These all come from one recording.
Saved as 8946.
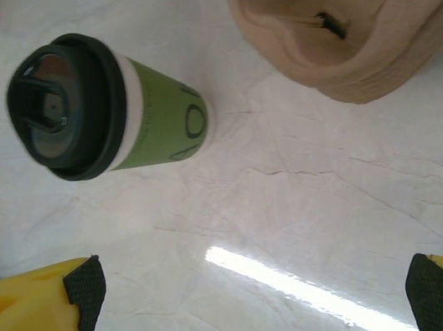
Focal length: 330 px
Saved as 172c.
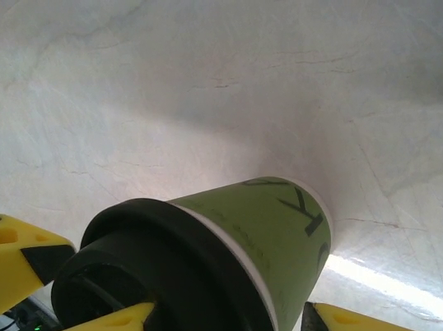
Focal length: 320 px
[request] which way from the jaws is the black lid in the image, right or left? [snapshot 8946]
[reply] Left.
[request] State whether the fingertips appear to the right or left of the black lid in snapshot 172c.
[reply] Right.
